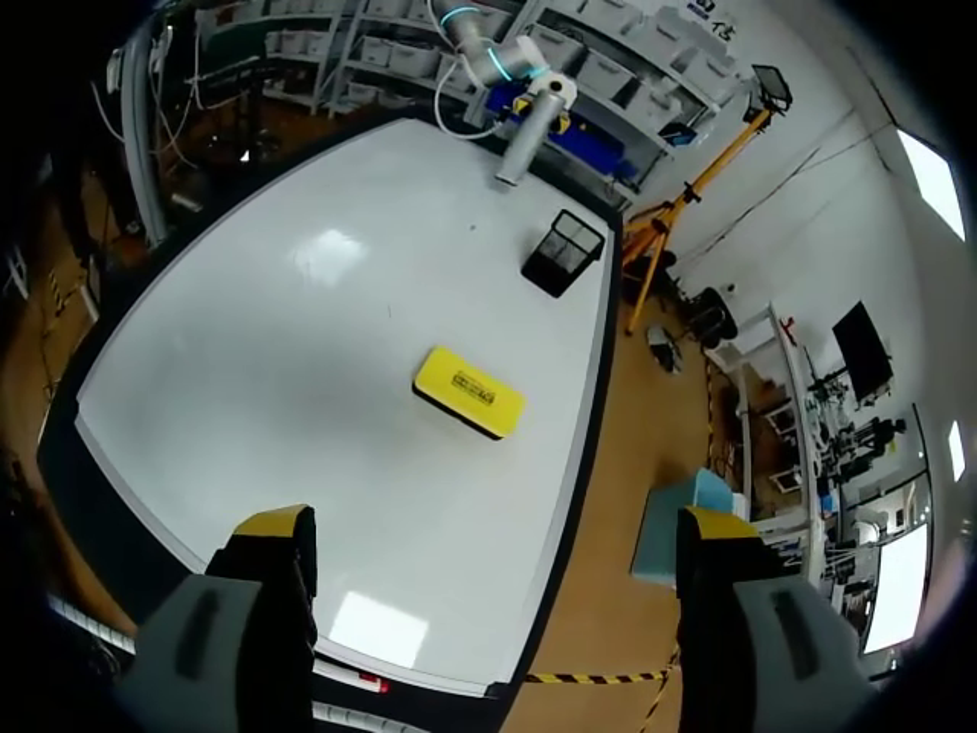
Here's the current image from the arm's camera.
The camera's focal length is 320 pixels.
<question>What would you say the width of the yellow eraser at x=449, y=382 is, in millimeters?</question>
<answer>About 51 millimeters</answer>
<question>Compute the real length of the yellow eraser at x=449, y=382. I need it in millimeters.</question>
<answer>About 110 millimeters</answer>
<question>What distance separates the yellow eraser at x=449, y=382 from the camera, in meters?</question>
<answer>About 0.310 meters</answer>
